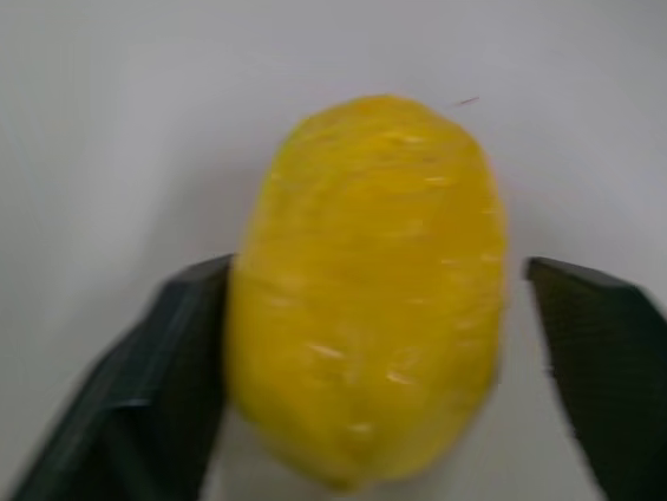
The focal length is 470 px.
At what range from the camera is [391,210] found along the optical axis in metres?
0.07

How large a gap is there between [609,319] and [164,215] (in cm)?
10.3

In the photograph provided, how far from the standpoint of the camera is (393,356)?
6.6cm

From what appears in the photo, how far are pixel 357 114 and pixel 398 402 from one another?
5.2 cm

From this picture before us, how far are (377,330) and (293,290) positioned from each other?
0.01 metres

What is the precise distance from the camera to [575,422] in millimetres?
78

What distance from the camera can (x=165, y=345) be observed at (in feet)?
0.21

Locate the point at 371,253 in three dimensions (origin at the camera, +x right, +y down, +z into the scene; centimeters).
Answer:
(0.6, 0.0, 7.1)

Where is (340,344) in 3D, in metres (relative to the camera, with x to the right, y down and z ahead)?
(0.001, 0.013, 0.066)

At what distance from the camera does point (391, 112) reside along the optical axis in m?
0.09

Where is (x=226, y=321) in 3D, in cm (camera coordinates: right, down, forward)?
(-1.8, 1.2, 7.9)

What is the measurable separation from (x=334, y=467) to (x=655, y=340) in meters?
0.05

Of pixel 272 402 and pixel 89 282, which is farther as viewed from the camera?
pixel 89 282

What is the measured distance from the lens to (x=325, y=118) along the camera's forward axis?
0.290ft

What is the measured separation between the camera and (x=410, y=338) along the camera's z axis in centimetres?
6.7

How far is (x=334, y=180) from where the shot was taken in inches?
2.98

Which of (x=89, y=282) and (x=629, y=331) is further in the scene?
(x=89, y=282)

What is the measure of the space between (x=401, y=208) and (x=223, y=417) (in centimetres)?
4.6

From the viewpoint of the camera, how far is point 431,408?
0.222ft

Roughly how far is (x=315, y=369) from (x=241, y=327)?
15 millimetres
